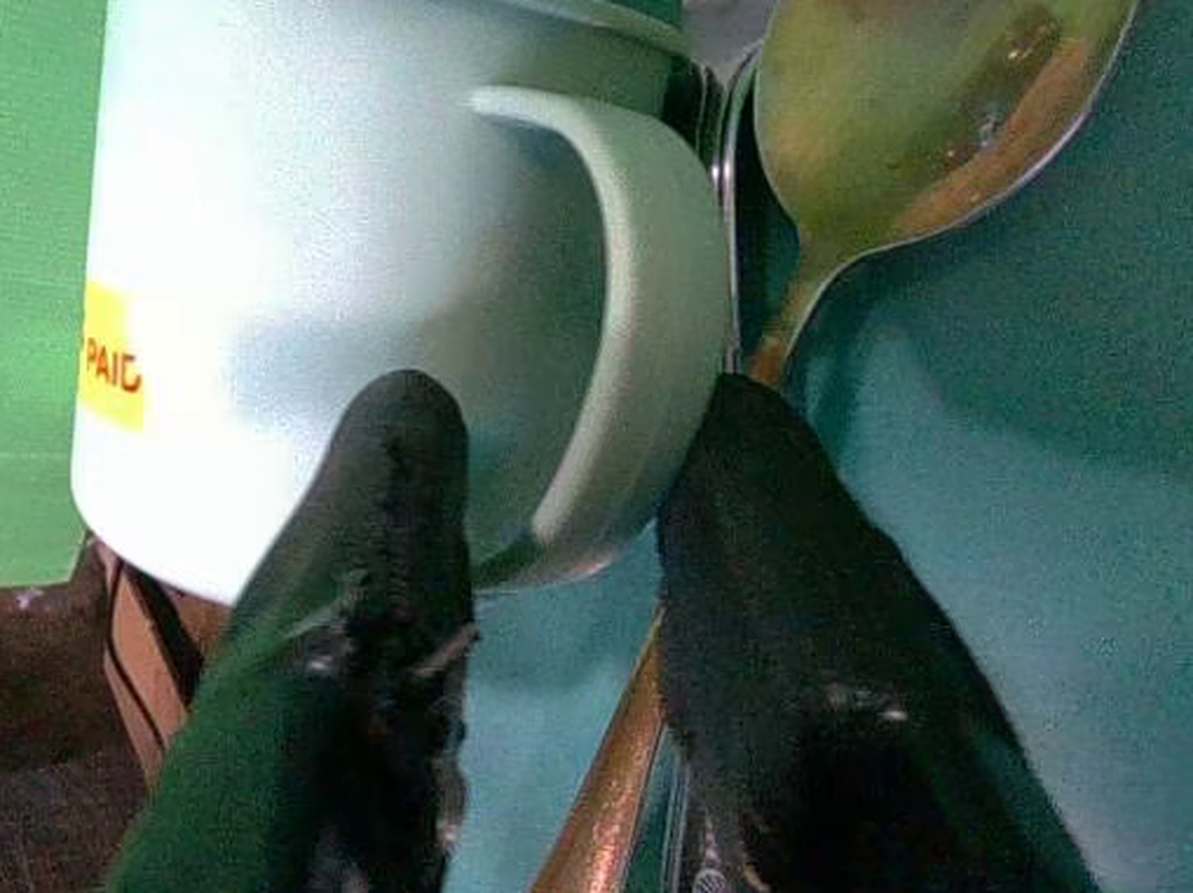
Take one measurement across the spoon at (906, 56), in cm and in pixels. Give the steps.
Actual size ≈ 3.4 cm
Opposite edges: (781, 2), (1074, 128)
Size in the image = √((1074 − 781)² + (128 − 2)²) = 319 px
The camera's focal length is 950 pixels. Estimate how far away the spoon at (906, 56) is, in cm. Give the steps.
Distance = focal length × actual size ÷ size in the image = 950 × 3.4 ÷ 319 = 10.1 cm
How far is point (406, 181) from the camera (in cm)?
11.1
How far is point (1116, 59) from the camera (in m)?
0.090
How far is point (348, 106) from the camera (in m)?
0.108
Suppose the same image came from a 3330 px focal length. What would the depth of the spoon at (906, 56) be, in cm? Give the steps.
Distance = focal length × actual size ÷ size in the image = 3330 × 3.4 ÷ 319 = 35.5 cm
